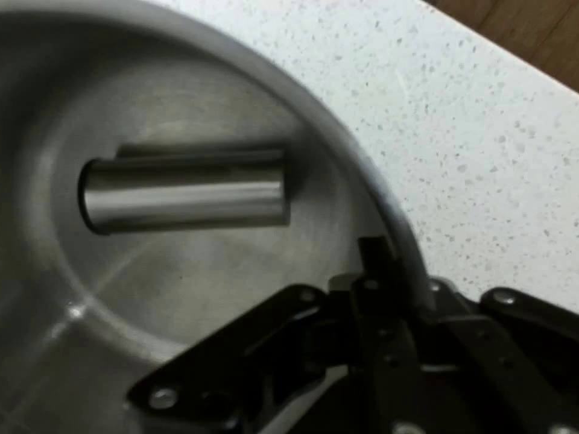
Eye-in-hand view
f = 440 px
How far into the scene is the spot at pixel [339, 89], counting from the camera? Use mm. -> 263 mm
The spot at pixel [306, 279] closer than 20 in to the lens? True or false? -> true
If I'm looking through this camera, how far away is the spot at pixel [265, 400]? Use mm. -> 105 mm
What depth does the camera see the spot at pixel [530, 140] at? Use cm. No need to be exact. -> 24 cm
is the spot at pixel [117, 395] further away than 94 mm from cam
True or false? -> true
